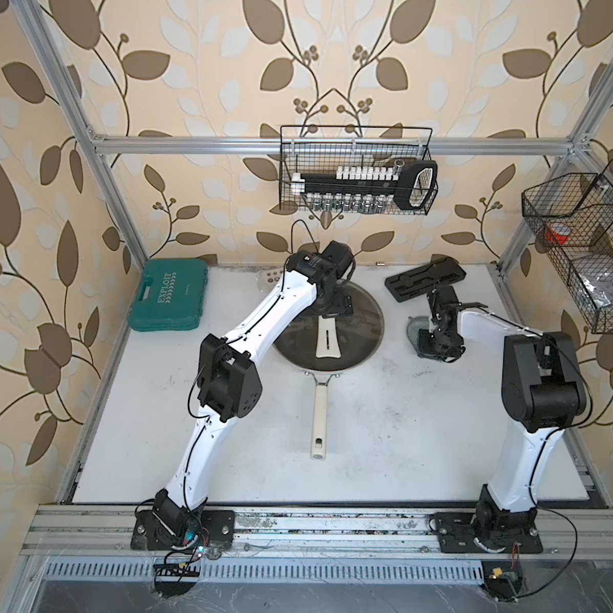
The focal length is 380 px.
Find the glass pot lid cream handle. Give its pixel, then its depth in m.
(322, 345), 0.871 m
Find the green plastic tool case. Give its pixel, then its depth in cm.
(173, 292), 109.2 cm
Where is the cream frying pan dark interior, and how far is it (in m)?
(322, 369), 0.876 m
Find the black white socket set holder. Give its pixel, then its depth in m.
(351, 189), 0.872 m
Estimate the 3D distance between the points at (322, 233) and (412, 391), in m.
0.54
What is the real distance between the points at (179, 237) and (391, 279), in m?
0.68
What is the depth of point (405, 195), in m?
0.88
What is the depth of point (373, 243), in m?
1.20
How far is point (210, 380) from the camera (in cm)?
60.0
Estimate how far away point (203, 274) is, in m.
1.15
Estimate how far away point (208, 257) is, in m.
1.26
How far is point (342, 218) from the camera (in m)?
1.12
